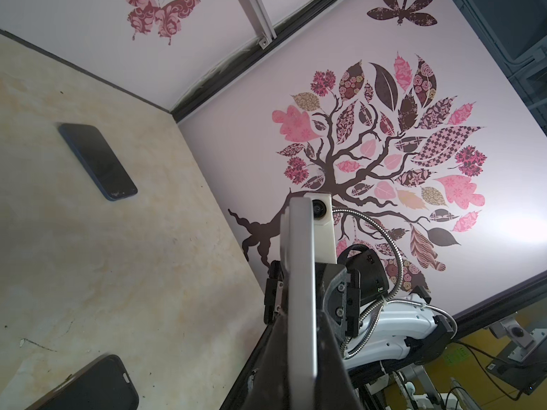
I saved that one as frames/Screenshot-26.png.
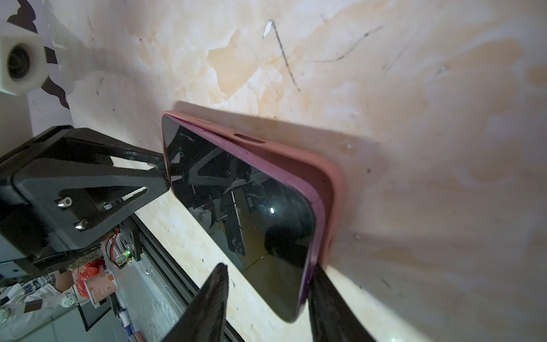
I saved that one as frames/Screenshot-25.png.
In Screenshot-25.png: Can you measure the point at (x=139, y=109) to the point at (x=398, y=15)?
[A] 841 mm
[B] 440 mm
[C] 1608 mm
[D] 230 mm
D
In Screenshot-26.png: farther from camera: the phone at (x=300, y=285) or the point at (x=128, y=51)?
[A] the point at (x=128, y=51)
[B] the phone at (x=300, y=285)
A
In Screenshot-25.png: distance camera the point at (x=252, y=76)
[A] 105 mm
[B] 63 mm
A
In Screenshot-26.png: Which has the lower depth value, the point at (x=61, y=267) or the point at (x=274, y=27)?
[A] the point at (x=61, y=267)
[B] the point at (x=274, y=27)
A
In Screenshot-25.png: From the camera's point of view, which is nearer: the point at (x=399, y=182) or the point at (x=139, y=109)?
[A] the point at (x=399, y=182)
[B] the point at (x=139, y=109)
A
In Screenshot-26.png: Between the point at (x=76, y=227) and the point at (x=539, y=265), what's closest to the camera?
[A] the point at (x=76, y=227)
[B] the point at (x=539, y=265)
A
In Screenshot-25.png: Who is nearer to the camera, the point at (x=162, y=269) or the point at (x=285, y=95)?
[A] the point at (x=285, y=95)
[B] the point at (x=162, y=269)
A
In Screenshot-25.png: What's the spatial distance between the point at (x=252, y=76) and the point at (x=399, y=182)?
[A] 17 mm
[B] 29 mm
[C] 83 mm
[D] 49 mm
C
